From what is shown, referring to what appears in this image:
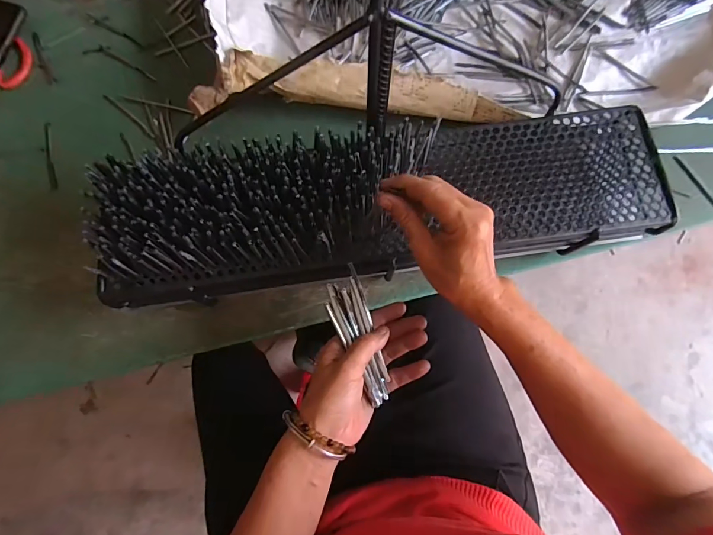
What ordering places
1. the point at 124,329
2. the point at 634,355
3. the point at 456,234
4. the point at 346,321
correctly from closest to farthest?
the point at 456,234 < the point at 346,321 < the point at 124,329 < the point at 634,355

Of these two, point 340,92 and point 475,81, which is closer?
point 340,92

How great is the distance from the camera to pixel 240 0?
53.5 cm

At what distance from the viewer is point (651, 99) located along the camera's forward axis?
519 mm

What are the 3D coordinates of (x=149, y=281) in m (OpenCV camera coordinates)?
(-0.216, 0.015, 0.394)

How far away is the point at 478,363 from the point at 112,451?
40.07 inches

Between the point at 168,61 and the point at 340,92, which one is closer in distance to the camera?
the point at 340,92

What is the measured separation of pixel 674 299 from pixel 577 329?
303 mm

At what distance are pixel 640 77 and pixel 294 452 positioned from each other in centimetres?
64.2

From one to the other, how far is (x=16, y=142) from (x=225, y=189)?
373mm

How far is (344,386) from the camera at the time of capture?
315mm

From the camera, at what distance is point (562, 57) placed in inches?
20.91

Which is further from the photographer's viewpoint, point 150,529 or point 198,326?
point 150,529

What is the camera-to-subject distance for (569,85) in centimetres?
52.2

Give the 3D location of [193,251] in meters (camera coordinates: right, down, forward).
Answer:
(-0.155, -0.016, 0.360)

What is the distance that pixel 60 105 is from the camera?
52.6cm

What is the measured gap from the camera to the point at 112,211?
359mm

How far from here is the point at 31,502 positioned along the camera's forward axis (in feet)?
3.290

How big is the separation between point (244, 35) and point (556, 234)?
483 mm

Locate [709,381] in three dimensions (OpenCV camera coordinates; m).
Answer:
(0.970, 0.313, 1.038)

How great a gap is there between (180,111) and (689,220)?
0.705 metres

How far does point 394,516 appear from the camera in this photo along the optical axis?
14.09 inches

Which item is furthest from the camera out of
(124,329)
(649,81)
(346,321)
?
(649,81)
